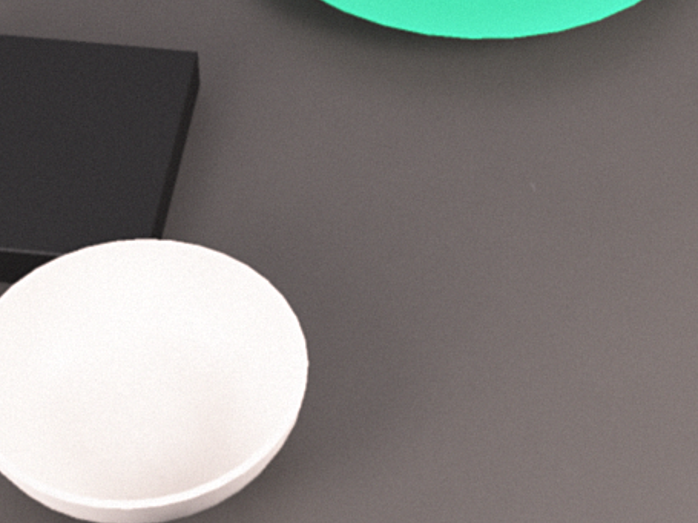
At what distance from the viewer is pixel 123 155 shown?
827mm

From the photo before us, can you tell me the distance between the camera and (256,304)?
0.76 m

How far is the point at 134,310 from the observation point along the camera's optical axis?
2.549 ft

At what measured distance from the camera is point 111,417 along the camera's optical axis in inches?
29.82

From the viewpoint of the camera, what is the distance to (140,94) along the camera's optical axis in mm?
852

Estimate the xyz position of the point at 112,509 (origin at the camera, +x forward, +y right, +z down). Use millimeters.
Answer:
(685, -82, 86)

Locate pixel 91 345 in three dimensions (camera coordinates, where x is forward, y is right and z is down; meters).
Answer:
(0.773, -0.101, 0.033)

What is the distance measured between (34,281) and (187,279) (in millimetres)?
60

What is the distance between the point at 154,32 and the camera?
0.91 meters

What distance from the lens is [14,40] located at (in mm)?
874

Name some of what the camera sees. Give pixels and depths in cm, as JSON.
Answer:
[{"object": "box", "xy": [34, 155], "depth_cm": 82.6}, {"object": "bowl", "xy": [135, 381], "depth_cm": 76.9}]

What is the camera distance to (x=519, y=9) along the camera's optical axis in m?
0.91
